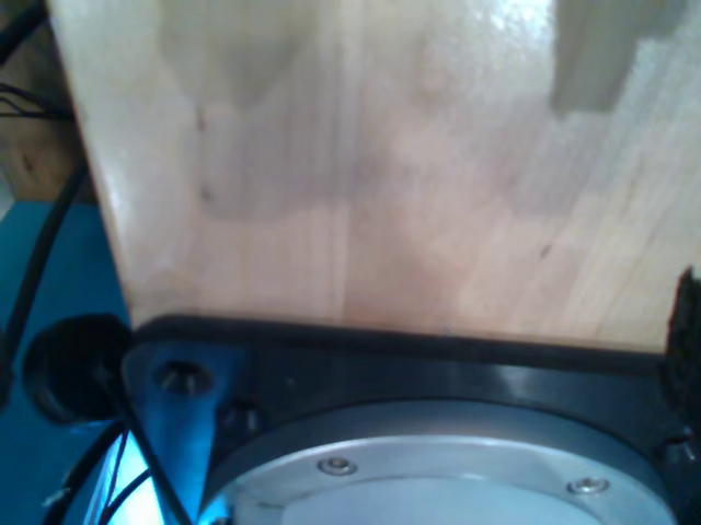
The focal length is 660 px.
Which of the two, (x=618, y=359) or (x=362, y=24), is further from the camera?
(x=618, y=359)

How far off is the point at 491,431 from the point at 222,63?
85 mm

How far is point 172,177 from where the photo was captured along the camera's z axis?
10.7 cm

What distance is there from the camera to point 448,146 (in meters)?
0.101

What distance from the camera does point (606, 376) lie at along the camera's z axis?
0.129 meters

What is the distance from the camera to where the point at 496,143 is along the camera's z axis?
0.100 meters

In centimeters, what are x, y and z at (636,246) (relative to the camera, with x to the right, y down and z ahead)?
(4.8, -0.3, 11.3)

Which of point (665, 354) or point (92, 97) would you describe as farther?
point (665, 354)

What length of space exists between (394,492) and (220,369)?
44mm

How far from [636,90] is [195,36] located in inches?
2.40

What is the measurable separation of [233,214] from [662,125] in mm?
67

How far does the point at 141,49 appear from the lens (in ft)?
0.304

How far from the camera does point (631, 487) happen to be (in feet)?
0.470

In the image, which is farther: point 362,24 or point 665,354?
point 665,354

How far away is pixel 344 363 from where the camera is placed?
13.0 centimetres

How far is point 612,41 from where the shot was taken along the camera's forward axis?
88mm

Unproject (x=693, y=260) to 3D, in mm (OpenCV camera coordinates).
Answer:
(59, -1, 114)

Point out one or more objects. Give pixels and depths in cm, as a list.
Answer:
- silver metal flange (438, 481): 13.9 cm
